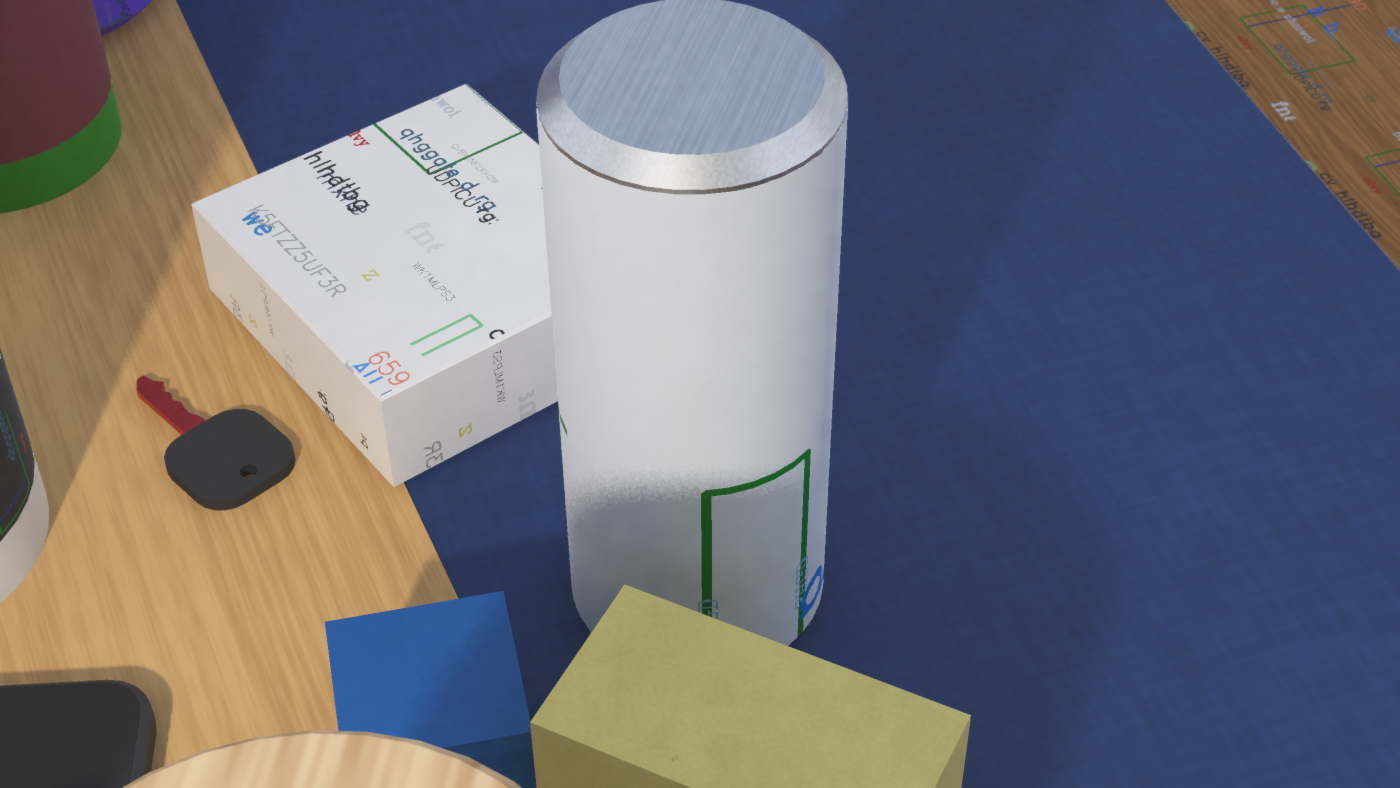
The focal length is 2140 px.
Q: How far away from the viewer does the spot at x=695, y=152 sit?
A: 34.6 cm
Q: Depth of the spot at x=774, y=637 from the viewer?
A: 43.2 cm
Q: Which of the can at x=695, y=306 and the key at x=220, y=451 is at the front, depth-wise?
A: The can
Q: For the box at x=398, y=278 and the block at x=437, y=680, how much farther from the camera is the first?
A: 9.0 cm
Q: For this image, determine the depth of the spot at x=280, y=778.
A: 25.1 cm
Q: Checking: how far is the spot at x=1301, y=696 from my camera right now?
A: 43.4 cm
